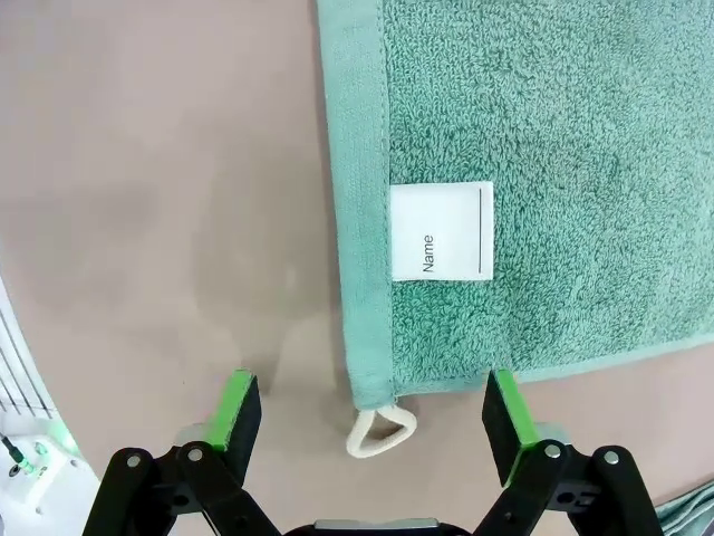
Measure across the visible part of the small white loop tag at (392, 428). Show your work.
Physical span ≈ 2.9 cm
Opposite edges: (348, 437), (417, 424)
Span in pixels = √((417 − 348)² + (437 − 424)²) = 70 px
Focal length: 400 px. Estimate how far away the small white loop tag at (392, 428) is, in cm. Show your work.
Distance = focal length × physical span / span in pixels = 400 × 2.9 / 70 = 16.6 cm
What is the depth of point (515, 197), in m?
0.12
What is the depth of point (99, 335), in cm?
13.8
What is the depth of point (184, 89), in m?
0.11
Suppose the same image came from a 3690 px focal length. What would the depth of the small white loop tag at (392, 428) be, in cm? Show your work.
Distance = focal length × physical span / span in pixels = 3690 × 2.9 / 70 = 152.9 cm
